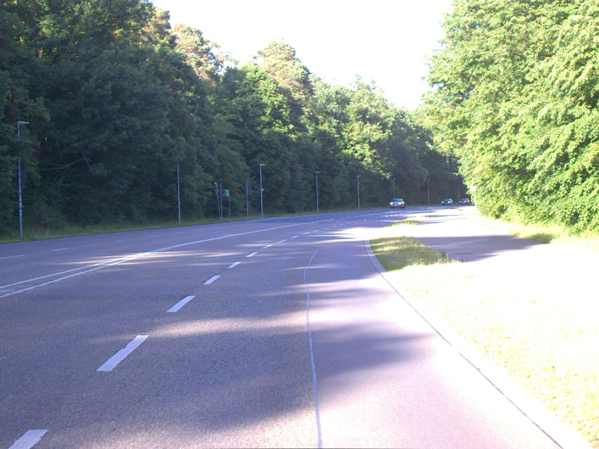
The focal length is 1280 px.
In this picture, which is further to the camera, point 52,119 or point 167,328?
point 52,119

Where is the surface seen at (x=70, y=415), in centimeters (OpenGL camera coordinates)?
(-160, -132, -895)

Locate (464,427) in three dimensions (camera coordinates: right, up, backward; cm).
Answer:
(111, -136, -865)

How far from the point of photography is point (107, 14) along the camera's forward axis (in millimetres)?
69786

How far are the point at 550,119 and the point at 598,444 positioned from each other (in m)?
37.0

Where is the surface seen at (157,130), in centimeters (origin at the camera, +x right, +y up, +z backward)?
(-872, 575, -7850)

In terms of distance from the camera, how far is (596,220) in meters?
40.1

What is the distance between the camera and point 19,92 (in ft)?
189

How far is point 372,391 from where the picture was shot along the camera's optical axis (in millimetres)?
10145

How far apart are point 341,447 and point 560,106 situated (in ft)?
113

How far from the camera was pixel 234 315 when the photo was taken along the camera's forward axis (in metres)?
16.6

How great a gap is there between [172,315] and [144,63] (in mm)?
58243

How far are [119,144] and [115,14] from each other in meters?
7.05

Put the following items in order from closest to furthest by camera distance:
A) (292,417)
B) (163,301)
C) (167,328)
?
(292,417) → (167,328) → (163,301)

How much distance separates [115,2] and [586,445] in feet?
210

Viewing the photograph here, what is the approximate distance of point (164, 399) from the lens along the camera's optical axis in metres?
9.80

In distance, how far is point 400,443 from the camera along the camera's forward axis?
8.07 m

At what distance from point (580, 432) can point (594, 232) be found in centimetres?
3271

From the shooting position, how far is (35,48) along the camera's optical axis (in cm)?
6474

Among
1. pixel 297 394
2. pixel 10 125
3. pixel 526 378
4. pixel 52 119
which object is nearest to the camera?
pixel 297 394

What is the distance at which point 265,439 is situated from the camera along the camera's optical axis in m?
8.11

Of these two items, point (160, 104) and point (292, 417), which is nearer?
point (292, 417)
